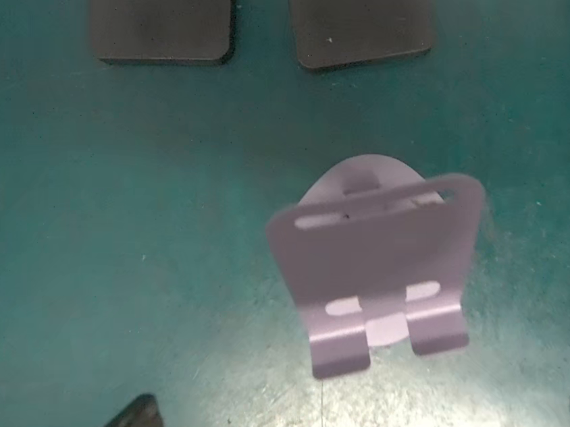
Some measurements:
(1) Which has the larger distance to the camera, the spot at pixel (20, 128) or the empty purple stand at (373, 269)?
Options: the empty purple stand at (373, 269) | the spot at pixel (20, 128)
Solution: the spot at pixel (20, 128)
(2) distance from camera to the spot at pixel (425, 214)?
Options: 114 mm | 29 mm | 58 mm
Solution: 114 mm
(3) Please tell me the depth of the spot at pixel (165, 33) as seen from the camera.
Options: 230 mm | 107 mm | 157 mm
Solution: 230 mm
(4) I'm wondering how far the empty purple stand at (373, 269) is from the spot at pixel (88, 220).
Options: 411 mm | 103 mm | 259 mm | 163 mm
Solution: 163 mm
(5) How much distance separates the camera from the spot at pixel (398, 106)?
Options: 359 mm | 219 mm
Solution: 219 mm
(6) How far into the scene is the spot at pixel (88, 220), counting from the camera?
Options: 76 mm | 444 mm | 246 mm | 137 mm
Solution: 246 mm
(7) From this vantage point, how far off is the spot at pixel (116, 112)?
Options: 242 mm | 361 mm | 109 mm | 163 mm
Solution: 242 mm
(8) Give me the range from the camera to the spot at pixel (469, 307).
Options: 137 mm | 217 mm
Solution: 217 mm
